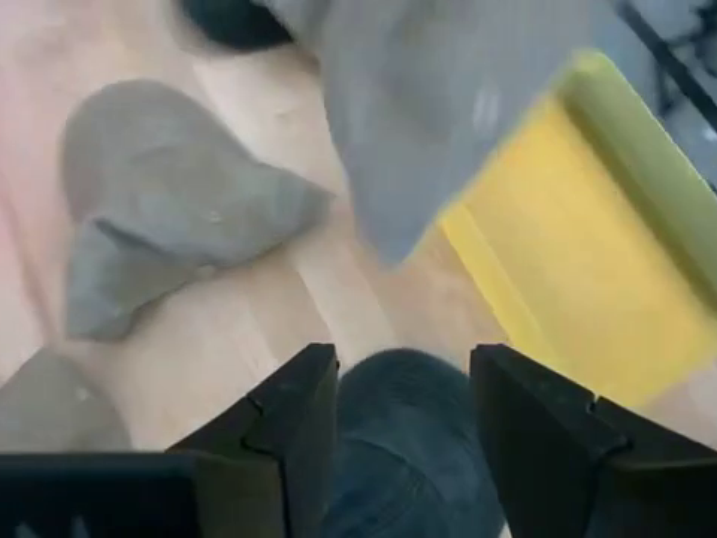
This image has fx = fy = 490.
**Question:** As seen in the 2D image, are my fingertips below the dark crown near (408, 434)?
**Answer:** no

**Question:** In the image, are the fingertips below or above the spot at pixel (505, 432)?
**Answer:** above

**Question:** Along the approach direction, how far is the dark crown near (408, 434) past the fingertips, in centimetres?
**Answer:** 17.3 cm

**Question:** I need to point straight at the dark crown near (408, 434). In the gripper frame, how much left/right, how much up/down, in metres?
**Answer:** 0.024 m right and 0.162 m down

